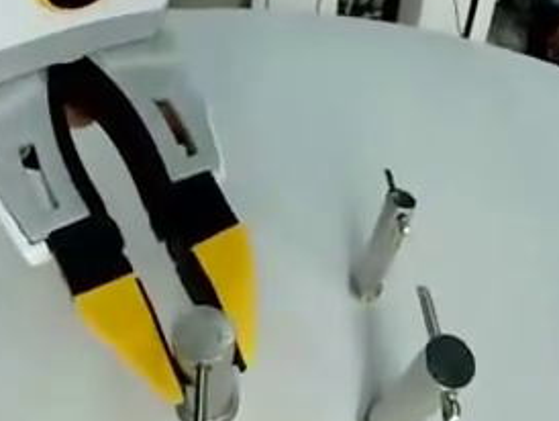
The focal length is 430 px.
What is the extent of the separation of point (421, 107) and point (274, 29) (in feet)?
0.640

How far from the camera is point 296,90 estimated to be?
0.363 m

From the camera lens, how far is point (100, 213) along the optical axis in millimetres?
132

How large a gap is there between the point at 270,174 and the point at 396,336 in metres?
0.130

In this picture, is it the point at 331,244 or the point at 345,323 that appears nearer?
the point at 345,323

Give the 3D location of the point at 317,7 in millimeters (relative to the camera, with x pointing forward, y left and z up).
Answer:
(1834, -214, 926)

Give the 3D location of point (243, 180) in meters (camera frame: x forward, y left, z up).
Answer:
(0.273, 0.022, 0.019)

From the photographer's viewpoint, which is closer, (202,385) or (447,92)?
(202,385)

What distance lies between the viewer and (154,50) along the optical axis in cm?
15.6

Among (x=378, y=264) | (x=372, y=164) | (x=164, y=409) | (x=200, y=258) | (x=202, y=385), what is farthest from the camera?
(x=372, y=164)

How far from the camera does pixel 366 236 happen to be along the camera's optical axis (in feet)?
0.824

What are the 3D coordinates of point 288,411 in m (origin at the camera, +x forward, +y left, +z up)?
(0.172, -0.007, -0.085)

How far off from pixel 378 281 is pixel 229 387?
9.8 centimetres

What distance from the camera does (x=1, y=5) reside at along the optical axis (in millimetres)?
92

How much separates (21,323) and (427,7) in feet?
7.080

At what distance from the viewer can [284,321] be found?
0.204 metres

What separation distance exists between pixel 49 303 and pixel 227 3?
292.8 centimetres

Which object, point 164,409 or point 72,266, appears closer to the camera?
point 72,266

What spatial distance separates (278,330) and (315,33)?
0.375m

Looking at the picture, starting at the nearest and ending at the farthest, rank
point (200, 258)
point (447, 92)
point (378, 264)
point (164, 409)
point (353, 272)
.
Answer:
point (200, 258) → point (164, 409) → point (378, 264) → point (353, 272) → point (447, 92)

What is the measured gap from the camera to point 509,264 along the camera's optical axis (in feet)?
0.821

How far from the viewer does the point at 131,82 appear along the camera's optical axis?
0.149 m

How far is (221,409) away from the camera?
155 mm
